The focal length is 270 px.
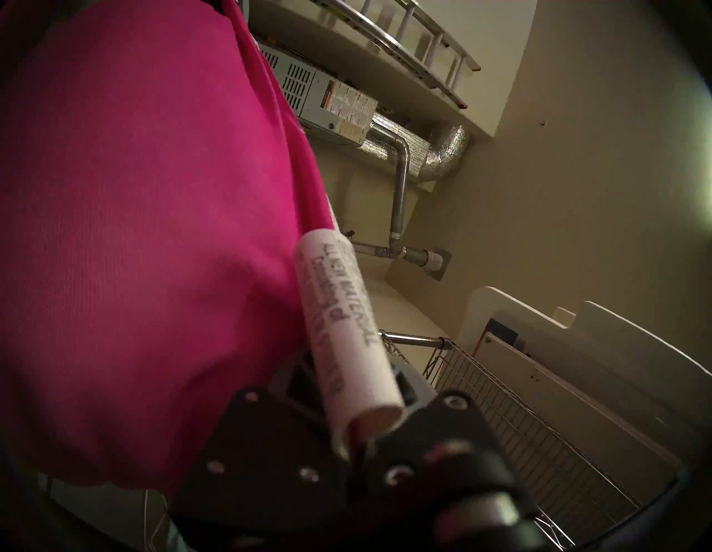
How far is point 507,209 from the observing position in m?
2.012

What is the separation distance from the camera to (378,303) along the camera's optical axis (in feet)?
7.921

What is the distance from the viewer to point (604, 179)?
4.598ft

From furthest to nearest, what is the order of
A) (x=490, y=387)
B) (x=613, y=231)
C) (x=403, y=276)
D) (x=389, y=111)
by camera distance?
(x=403, y=276) → (x=389, y=111) → (x=613, y=231) → (x=490, y=387)

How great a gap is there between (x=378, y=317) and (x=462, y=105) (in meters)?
1.827

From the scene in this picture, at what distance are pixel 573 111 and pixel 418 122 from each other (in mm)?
1408

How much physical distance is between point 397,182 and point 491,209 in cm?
81.3

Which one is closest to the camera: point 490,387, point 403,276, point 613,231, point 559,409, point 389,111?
point 559,409

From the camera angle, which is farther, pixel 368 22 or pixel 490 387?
pixel 368 22

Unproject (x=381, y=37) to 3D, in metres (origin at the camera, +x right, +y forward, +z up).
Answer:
(0.181, 1.515, 1.459)

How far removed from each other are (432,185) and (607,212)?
170.6 cm

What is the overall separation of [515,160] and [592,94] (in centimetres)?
77.0

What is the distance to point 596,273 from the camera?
137.3cm

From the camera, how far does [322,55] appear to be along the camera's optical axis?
1924mm

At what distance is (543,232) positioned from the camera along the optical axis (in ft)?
5.662

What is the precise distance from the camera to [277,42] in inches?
72.56

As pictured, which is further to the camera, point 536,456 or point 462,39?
point 462,39

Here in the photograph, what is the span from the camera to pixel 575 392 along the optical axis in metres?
0.442

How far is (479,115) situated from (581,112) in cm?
82.0

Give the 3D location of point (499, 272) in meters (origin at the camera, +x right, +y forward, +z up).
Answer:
(1.104, 1.963, -0.023)

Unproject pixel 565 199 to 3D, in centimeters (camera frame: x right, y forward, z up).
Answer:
(141.9, 162.1, 46.4)

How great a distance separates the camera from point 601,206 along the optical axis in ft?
4.606

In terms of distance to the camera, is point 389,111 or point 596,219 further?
point 389,111
